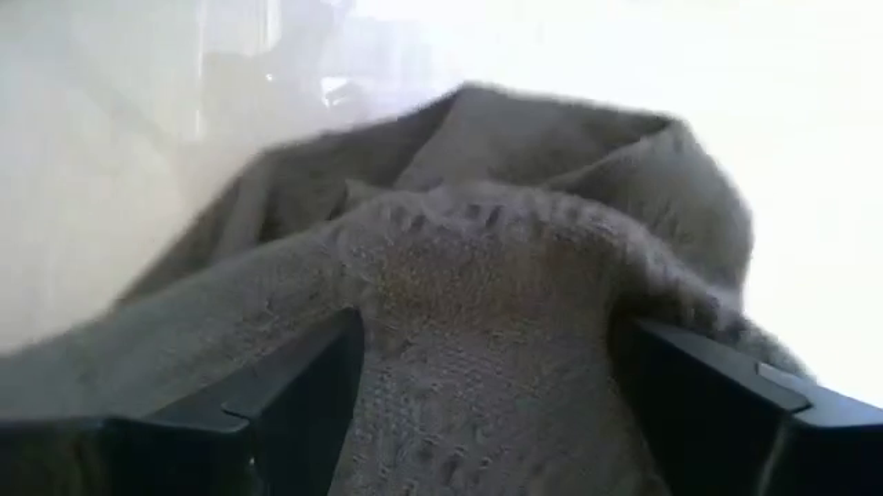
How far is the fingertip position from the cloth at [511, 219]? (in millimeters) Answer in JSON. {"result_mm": 29}
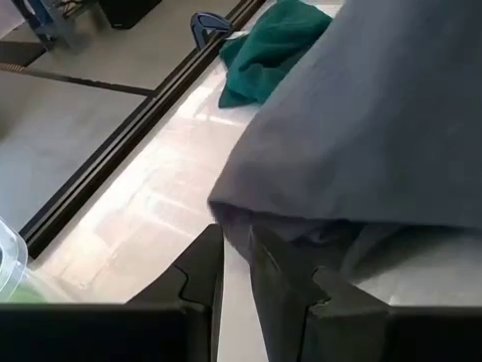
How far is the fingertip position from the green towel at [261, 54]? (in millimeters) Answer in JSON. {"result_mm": 409}
